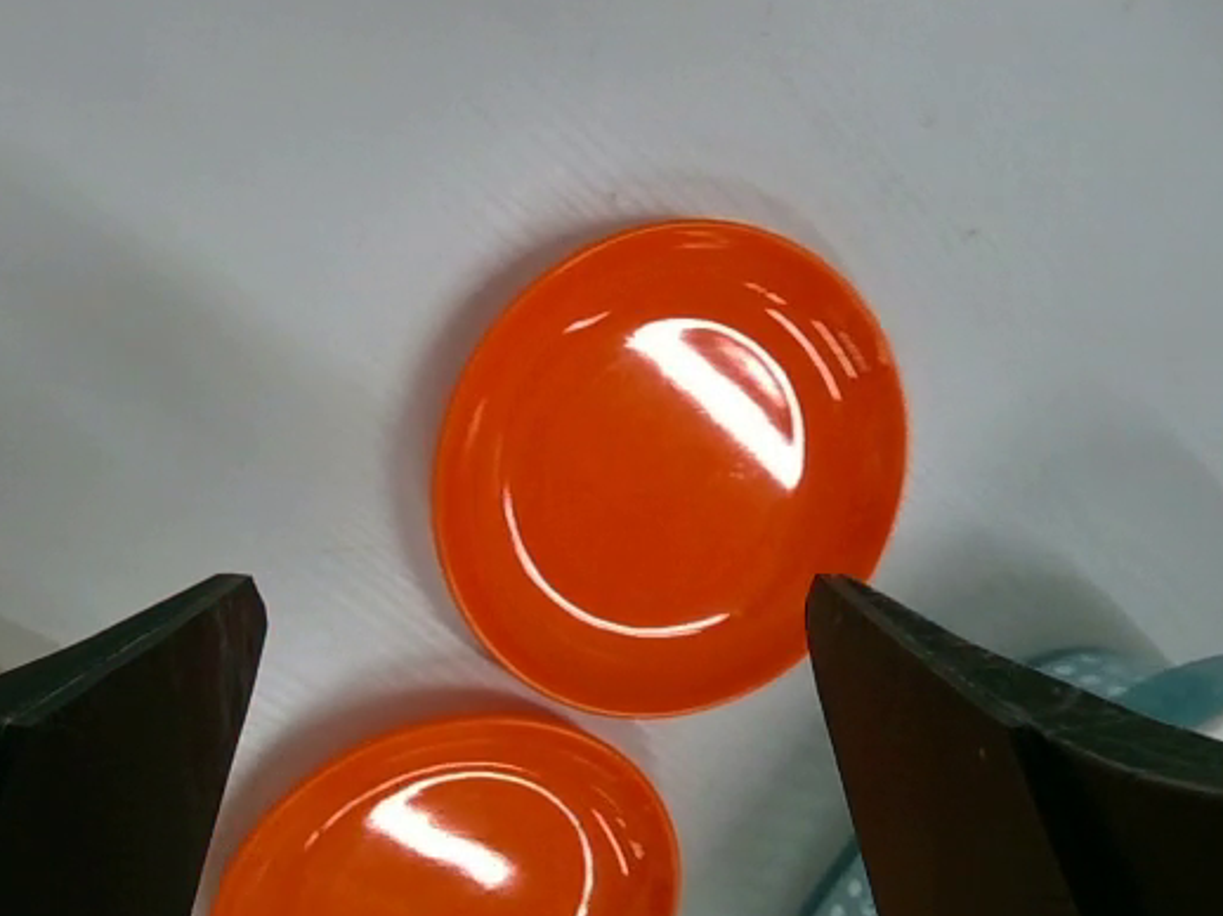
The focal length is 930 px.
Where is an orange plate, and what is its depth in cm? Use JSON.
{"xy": [671, 442], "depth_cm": 27.8}
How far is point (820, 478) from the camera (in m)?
0.296
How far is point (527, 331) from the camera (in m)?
0.251
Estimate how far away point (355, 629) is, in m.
0.270
